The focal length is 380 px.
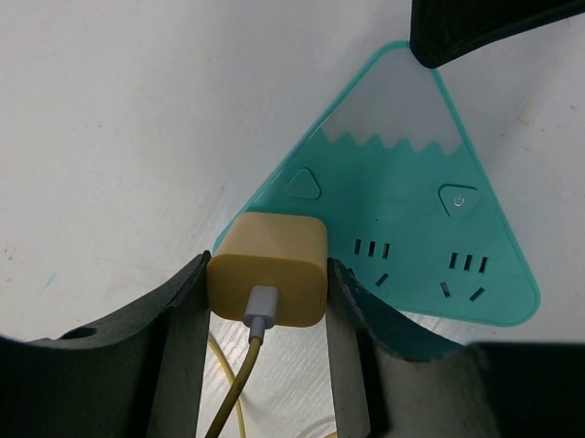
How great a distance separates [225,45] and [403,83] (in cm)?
10.3

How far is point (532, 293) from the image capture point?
6.35 inches

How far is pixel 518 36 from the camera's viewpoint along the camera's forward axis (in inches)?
7.28

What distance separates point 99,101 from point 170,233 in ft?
0.29

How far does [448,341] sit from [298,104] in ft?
0.51

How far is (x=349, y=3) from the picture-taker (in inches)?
7.65

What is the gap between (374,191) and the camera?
0.16 meters

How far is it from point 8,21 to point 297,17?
17.2 centimetres

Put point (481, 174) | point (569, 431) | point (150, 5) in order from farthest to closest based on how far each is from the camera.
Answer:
point (150, 5) → point (481, 174) → point (569, 431)

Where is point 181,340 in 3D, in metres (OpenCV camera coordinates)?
(-0.029, 0.032, 0.097)

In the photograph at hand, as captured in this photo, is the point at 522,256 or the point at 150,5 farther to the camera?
the point at 150,5

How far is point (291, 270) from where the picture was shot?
12.7cm

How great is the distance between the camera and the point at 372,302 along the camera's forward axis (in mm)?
98

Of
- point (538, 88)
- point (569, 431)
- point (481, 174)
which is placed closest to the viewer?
point (569, 431)

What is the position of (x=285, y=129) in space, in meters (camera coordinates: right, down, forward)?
(-0.004, -0.048, 0.204)

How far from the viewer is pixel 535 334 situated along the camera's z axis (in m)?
0.20

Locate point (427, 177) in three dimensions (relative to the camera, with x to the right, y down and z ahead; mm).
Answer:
(57, -17, 160)

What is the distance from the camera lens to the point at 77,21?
214 millimetres

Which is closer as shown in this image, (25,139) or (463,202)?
(463,202)

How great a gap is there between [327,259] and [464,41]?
0.285 ft

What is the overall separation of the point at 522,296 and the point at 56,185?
25.4 cm

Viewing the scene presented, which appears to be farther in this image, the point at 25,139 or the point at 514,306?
the point at 25,139

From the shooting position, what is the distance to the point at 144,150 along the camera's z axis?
215 millimetres
